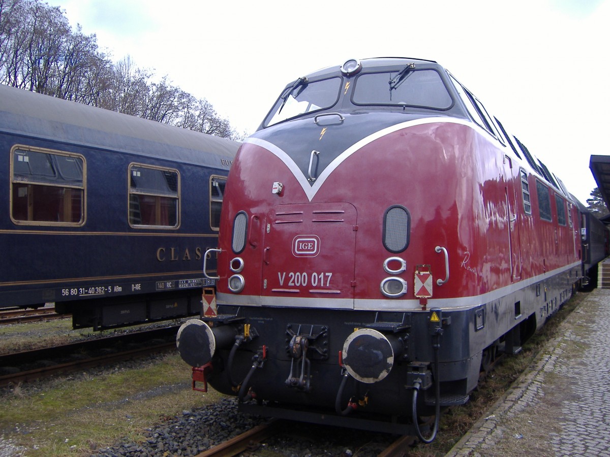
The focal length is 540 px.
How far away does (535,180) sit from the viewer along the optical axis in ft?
26.6

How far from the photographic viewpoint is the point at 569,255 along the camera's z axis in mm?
12172

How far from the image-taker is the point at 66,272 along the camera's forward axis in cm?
746

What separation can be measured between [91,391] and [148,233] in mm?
2757

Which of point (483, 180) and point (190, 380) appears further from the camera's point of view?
point (190, 380)

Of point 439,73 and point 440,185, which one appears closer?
point 440,185

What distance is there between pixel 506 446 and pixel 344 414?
150cm

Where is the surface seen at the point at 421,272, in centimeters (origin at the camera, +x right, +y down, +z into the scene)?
(92, 35, 425)

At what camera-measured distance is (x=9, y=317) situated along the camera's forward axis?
12453 mm

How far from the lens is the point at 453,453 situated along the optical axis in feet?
14.3

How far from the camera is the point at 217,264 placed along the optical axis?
5289 mm

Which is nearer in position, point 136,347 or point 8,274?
point 8,274

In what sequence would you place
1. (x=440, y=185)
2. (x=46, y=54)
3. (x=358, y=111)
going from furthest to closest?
1. (x=46, y=54)
2. (x=358, y=111)
3. (x=440, y=185)

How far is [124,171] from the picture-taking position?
8344 mm

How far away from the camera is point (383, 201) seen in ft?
14.8

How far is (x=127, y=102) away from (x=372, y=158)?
105 ft

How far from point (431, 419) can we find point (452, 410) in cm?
120

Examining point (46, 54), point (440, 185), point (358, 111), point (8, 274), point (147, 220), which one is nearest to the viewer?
point (440, 185)

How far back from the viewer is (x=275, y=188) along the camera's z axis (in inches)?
194

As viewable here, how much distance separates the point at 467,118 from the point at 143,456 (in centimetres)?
420

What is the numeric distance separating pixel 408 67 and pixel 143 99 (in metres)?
32.2

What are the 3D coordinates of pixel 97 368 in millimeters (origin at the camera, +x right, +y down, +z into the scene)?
(-3066, 2073, 7965)

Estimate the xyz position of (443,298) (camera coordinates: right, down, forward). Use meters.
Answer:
(1.11, 0.56, 4.31)
